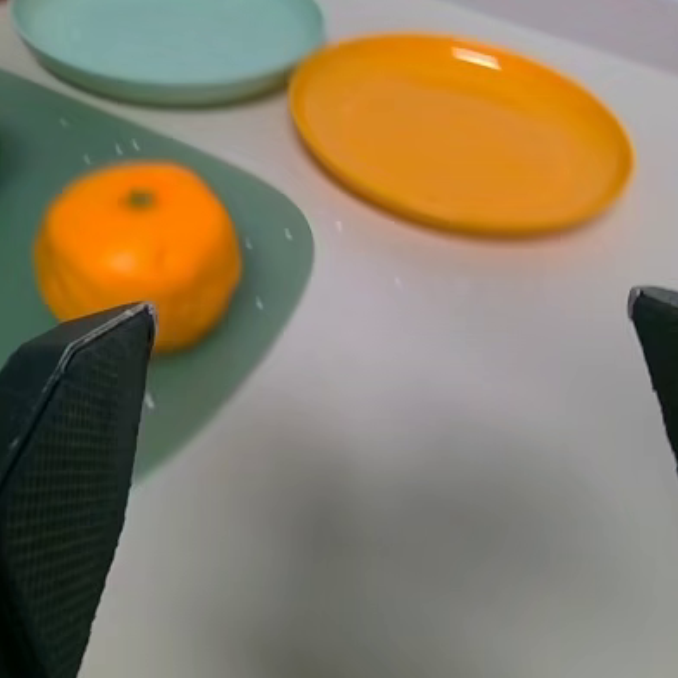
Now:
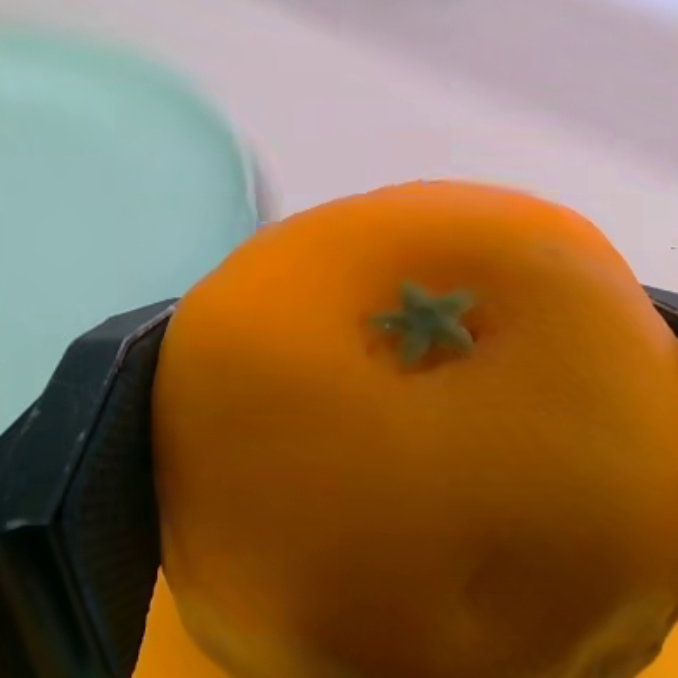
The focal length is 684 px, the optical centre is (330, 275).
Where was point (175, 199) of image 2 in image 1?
[272, 23]
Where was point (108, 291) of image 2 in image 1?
[251, 53]
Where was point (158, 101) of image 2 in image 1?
out of view
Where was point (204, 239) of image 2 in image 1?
[291, 35]
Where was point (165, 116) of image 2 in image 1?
out of view
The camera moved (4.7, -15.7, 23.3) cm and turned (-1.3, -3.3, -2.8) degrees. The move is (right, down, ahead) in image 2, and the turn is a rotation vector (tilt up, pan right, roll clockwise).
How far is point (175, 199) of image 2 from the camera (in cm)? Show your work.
Match in image 1: (272, 23)
Lens distortion: small
Corrected for the turn = (272, 23) rotated by (1.3, 3.3, 2.8) degrees = (324, 4)
Disparity in y = 4 - 199 = -195 px
Pixels from centre = 4 - 275 = -271 px
Depth = (focal length × move down - pixels from centre × move ahead) / disparity = (684 × (-15.7) - (-271) × 23.3) / (-195) = (-10738.8 - (-6314.3)) / (-195) = -4424.5 / (-195) = 22.7 cm
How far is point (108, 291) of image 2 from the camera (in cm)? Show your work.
Match in image 1: (251, 53)
Lens distortion: small
Corrected for the turn = (251, 53) rotated by (1.3, 3.3, 2.8) degrees = (302, 34)
Disparity in y = 34 - 291 = -257 px
Pixels from centre = 34 - 275 = -241 px
Depth = (focal length × move down - pixels from centre × move ahead) / disparity = (684 × (-15.7) - (-241) × 23.3) / (-257) = (-10738.8 - (-5615.3)) / (-257) = -5123.5 / (-257) = 19.9 cm
